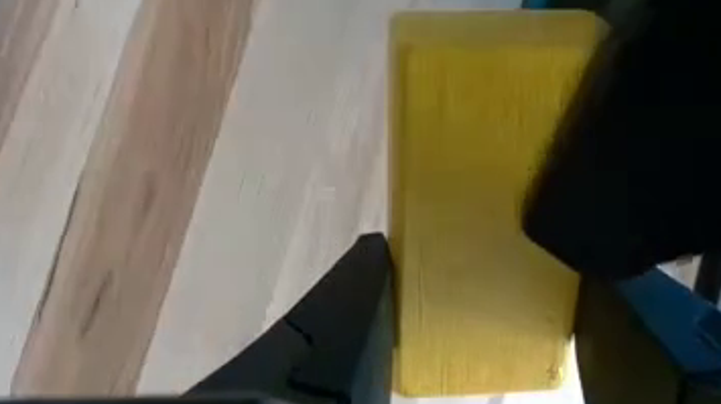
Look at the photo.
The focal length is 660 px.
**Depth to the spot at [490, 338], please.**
Roughly 9.9 cm from the viewpoint.

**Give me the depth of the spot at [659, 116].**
Maybe 4.8 cm.

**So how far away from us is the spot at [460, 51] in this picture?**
Looks like 7.6 cm.

